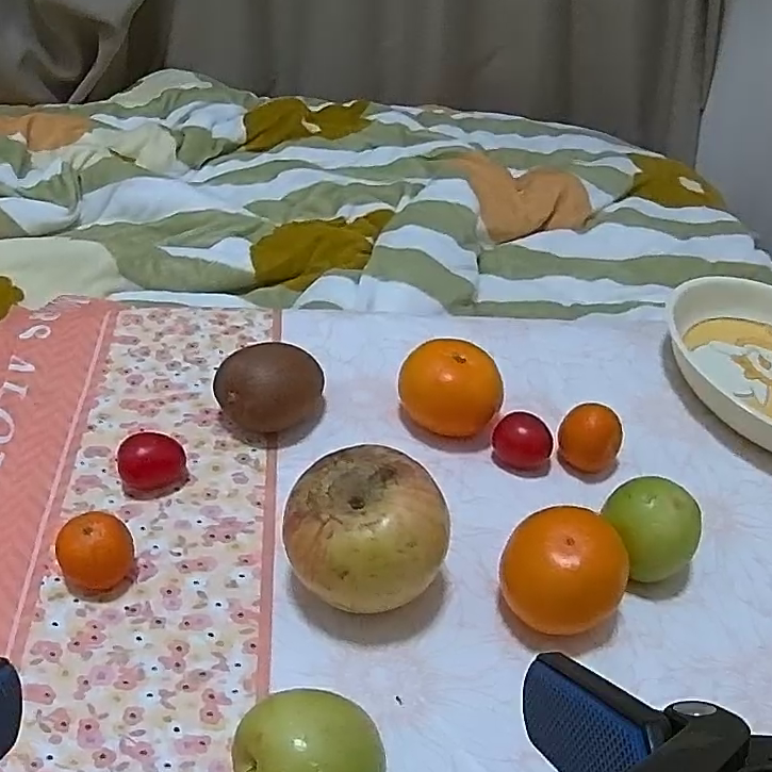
To centre the cherry tomato seen at (151, 459) in the frame, would a left or right pan of the camera help?
Answer: Left.
Wiping the photo from its left edge toward its right edge, which gets reached sooner, the cherry tomato seen at (151, 459) or the brown kiwi?
Answer: The cherry tomato.
Is the brown kiwi's pixel x-coordinate greater than half the image width?
Answer: No.
